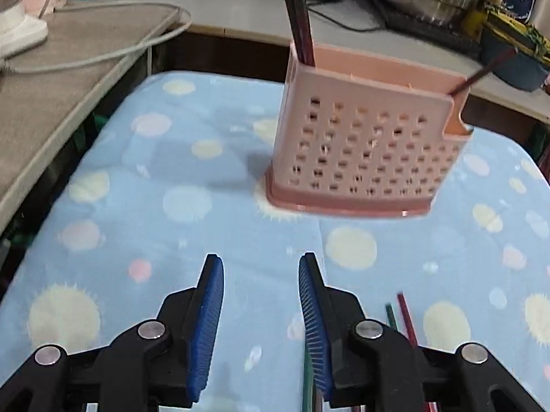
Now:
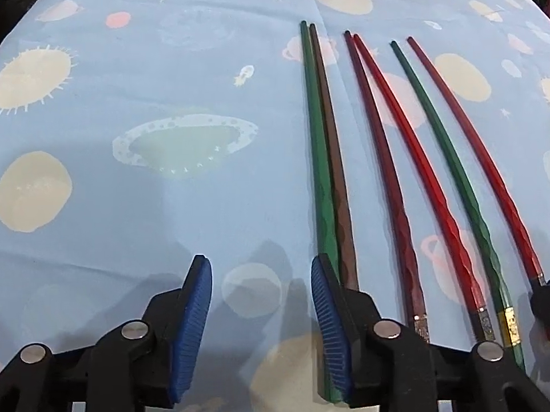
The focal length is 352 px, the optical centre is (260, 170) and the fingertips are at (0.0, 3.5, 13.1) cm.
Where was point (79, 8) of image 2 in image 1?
[101, 238]
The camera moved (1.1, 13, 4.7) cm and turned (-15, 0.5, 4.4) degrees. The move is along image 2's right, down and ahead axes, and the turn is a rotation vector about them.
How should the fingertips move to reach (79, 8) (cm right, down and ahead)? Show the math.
In image 1: (101, 238)
Lens distortion: too large to triangulate
Depth by eye ≈ 24.3 cm
Right of the camera ≈ -15.1 cm
Down from the camera ≈ -13.5 cm
Offset = (right, down, depth) − fingertips = (-15.1, -13.5, 24.3) − (0.0, 3.5, 13.1) = (-15.1, -17.0, 11.2) cm
If I closed now, would that point be between the fingertips? no
